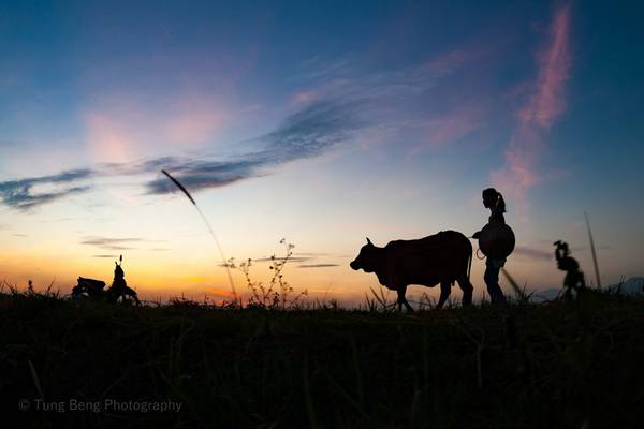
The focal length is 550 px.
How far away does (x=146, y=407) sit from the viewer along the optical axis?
11.6ft

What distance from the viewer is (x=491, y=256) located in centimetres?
1037

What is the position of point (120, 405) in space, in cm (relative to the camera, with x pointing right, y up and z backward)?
(-132, -125, -362)

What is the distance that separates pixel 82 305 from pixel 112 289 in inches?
173

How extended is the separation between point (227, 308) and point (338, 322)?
2.35m

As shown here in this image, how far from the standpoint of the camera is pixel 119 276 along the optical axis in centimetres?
1038

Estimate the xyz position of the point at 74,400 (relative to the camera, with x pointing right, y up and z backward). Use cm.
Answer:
(-166, -125, -372)

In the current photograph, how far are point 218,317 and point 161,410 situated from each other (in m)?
1.36

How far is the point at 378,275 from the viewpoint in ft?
43.5

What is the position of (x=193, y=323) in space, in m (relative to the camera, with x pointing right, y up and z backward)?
(-1.04, -0.88, -4.50)

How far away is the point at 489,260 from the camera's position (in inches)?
411

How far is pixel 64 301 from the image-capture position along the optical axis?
5.98 meters

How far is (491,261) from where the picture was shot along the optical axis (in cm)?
1040

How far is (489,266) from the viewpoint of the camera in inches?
409

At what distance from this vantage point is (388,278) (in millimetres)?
12898
